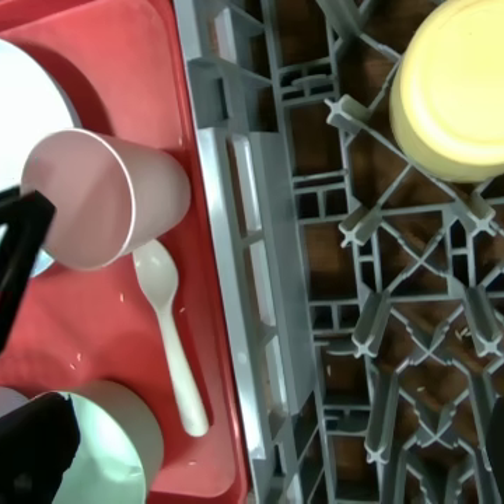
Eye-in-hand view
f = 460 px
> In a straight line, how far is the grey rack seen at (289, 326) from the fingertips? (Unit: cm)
Approx. 16 cm.
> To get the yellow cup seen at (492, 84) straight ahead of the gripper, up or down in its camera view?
Up.
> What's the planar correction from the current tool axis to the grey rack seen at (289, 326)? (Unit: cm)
Right 1 cm, down 8 cm.
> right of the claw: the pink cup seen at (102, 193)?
No.
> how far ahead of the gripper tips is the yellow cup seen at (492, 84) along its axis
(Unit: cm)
Approx. 8 cm.
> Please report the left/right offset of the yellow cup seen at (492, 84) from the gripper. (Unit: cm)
Right 7 cm.
